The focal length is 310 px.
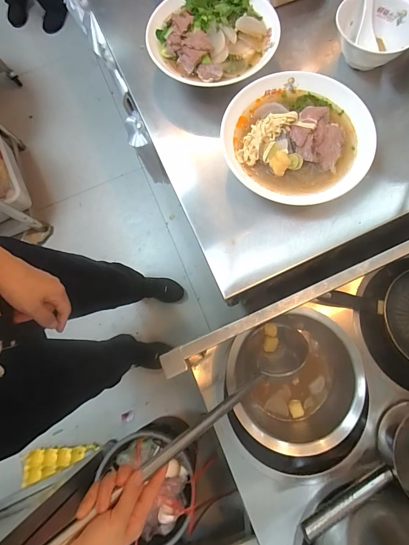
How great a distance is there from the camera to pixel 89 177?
1.438 meters

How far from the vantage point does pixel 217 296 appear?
123.9 cm

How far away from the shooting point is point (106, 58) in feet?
2.805

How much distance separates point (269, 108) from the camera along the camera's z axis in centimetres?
47.2

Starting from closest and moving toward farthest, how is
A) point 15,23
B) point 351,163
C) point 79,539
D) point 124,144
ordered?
1. point 79,539
2. point 351,163
3. point 124,144
4. point 15,23

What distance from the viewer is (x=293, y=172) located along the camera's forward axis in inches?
17.61

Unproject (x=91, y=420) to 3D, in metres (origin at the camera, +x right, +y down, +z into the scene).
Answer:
(-0.400, 0.522, 1.221)

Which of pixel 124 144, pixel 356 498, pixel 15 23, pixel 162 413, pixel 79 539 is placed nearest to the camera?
pixel 79 539

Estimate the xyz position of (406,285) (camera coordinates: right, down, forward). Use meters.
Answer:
(0.502, 0.028, 0.749)

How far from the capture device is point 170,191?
1.327m

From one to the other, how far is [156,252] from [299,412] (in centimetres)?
86.5

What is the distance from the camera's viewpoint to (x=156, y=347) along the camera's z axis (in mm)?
1231

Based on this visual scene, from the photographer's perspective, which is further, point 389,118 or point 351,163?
point 389,118

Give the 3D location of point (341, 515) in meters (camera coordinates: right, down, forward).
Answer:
(0.254, 0.439, 0.614)

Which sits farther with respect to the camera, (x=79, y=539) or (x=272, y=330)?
(x=272, y=330)

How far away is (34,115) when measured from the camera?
1.549 meters

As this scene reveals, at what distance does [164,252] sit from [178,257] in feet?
0.245

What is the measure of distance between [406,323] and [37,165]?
162.3 centimetres

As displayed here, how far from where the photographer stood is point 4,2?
1.609 meters

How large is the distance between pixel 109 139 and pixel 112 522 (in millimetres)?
1448

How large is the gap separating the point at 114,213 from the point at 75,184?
0.763 ft

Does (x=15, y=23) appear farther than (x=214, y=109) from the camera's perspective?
Yes

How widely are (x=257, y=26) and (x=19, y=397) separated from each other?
31.14 inches
